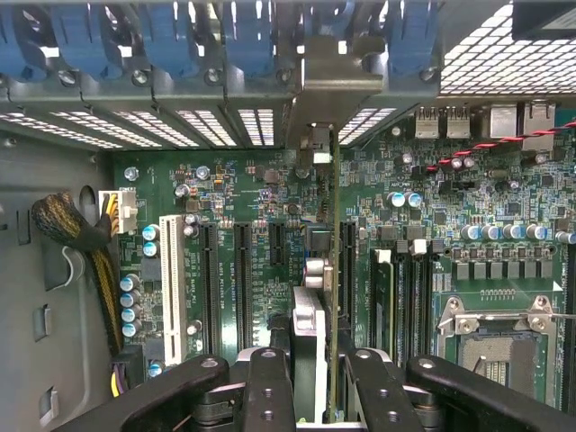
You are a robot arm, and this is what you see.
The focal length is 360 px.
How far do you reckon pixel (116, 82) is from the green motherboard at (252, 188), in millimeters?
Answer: About 117 mm, straight-line.
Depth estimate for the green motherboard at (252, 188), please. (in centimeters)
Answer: Its depth is about 21.0 cm.
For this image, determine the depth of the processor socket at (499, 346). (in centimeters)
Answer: It's roughly 21.8 cm from the lens.
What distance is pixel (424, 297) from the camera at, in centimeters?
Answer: Looks like 21.3 cm.
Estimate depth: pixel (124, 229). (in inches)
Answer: Roughly 7.5 in from the viewpoint.
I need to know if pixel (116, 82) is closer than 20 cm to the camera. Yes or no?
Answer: Yes.
